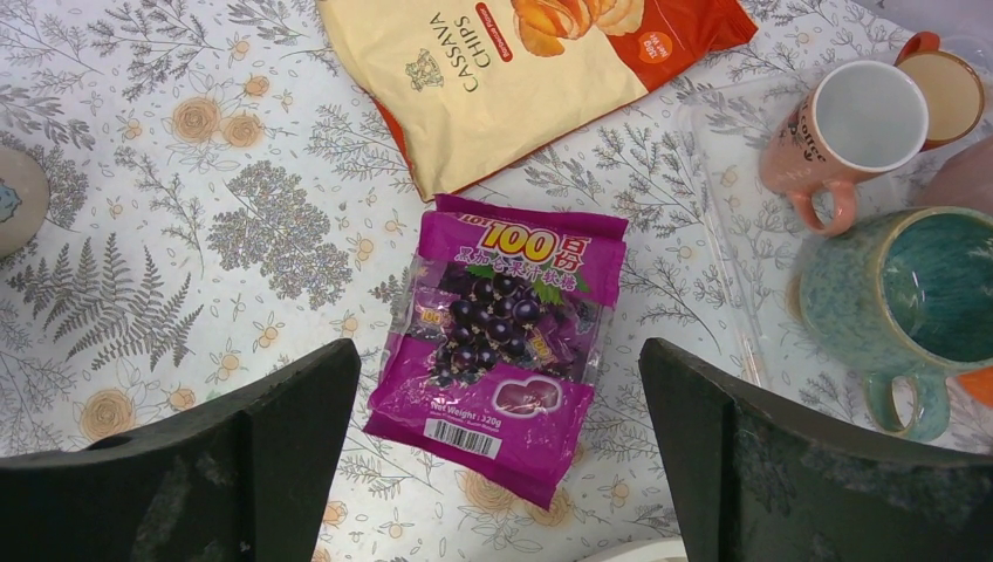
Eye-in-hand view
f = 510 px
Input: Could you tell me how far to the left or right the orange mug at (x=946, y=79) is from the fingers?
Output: The horizontal offset in the image from the tool tip to the orange mug at (x=946, y=79) is 29.8 cm to the right.
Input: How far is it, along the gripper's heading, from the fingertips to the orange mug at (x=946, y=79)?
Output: The orange mug at (x=946, y=79) lies ahead of the gripper tips, along the gripper axis, by 23.9 cm.
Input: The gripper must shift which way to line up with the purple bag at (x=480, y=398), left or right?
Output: To line up with the purple bag, the gripper must shift left.
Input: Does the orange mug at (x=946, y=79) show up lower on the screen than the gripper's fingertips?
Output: No.
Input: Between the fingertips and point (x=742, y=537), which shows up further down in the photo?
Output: In the photo, point (x=742, y=537) appears further down.
